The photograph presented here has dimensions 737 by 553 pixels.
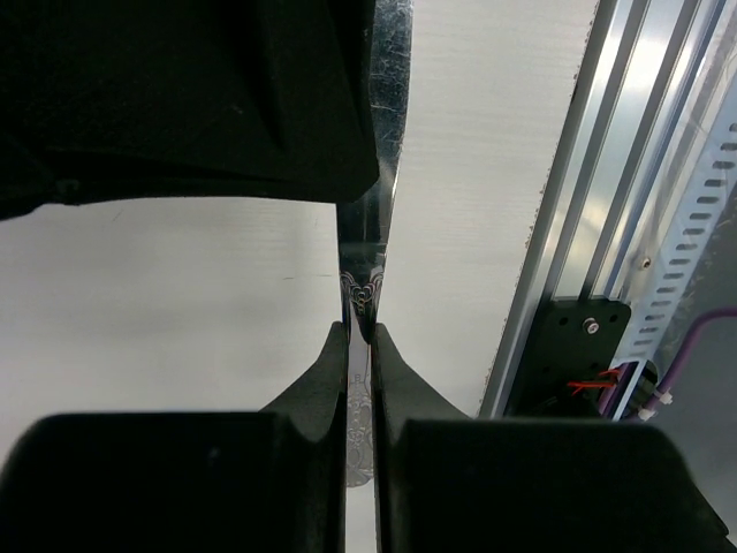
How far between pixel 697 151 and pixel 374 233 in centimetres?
24.5

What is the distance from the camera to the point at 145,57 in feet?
0.199

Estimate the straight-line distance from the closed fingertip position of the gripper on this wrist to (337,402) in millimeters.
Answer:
66

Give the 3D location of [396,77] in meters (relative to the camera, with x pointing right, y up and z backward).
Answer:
(0.006, 0.048, -0.108)

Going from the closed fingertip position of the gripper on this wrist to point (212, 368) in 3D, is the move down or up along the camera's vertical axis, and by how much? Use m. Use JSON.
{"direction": "down", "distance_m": 0.032}

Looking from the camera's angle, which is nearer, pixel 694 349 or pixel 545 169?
pixel 545 169

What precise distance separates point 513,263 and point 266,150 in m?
0.218

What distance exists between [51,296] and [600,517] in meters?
0.247

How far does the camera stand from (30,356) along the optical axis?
22.3cm

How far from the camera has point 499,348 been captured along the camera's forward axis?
30.5 cm

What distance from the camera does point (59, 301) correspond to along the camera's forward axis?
0.214m

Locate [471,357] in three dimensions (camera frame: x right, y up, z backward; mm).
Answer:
(68, -53, -302)

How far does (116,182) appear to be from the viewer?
0.060 m

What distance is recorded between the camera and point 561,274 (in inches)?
11.33

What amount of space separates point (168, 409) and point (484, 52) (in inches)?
9.98

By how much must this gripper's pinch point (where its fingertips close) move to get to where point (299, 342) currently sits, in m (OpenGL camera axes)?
(-0.037, -0.018, -0.111)

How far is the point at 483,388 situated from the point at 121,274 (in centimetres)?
23.9

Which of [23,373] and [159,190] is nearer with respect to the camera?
[159,190]

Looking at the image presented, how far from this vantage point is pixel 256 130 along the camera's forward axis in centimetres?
8.1

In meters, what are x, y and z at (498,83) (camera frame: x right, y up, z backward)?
(0.063, 0.095, -0.219)

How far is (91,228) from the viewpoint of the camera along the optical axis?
0.203m

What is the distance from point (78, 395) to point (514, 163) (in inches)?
10.44

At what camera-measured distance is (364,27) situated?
3.29 inches

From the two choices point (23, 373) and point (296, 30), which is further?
point (23, 373)

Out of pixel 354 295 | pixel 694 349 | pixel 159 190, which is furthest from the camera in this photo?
pixel 694 349

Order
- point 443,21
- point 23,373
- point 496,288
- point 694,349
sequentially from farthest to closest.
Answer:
1. point 694,349
2. point 496,288
3. point 23,373
4. point 443,21

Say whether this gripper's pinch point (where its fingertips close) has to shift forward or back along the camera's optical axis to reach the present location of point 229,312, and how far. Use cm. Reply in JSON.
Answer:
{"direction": "forward", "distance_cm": 9.1}
